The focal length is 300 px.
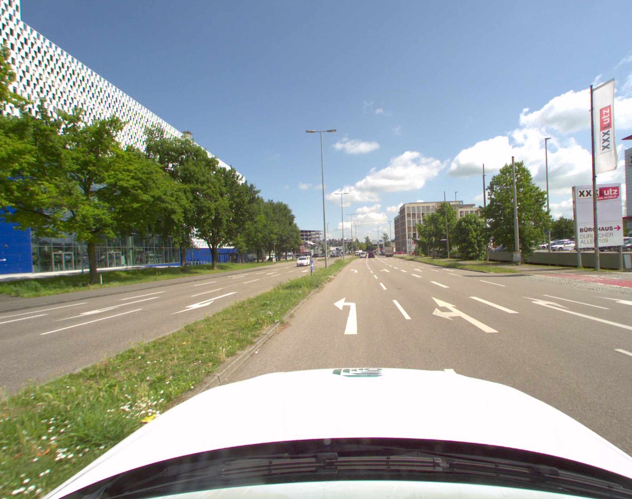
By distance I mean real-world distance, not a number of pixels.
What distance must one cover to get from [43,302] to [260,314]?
49.5ft

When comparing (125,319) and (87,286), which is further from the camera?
(87,286)

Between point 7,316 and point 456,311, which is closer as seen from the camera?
point 456,311

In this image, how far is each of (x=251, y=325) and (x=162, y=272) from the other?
34950mm

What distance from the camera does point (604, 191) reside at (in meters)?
18.2

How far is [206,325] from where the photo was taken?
655 centimetres

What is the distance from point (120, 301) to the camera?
14696 millimetres

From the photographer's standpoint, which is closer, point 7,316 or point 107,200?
point 7,316

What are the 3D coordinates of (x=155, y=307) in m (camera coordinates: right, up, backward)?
(-5.41, -1.98, -11.23)

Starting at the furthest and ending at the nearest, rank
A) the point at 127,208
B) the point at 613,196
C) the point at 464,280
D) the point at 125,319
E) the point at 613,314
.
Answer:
the point at 127,208
the point at 613,196
the point at 464,280
the point at 125,319
the point at 613,314

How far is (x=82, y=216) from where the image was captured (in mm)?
20462

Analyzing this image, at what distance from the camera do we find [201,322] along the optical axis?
22.7 ft

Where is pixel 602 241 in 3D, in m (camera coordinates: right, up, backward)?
(19.33, 0.51, -18.23)

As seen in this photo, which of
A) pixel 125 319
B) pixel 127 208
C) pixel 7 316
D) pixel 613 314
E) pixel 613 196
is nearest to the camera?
pixel 613 314

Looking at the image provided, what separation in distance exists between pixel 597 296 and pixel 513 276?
344 inches

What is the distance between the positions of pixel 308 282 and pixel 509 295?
25.5 feet

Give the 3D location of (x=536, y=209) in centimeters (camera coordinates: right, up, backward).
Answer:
(2050, 367, -2585)

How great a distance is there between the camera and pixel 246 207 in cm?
4372

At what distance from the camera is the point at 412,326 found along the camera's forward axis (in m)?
6.26

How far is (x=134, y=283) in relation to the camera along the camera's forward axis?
26.0 m

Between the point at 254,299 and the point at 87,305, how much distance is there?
880 centimetres

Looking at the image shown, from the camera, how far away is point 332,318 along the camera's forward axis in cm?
743

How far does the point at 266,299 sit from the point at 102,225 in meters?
19.8
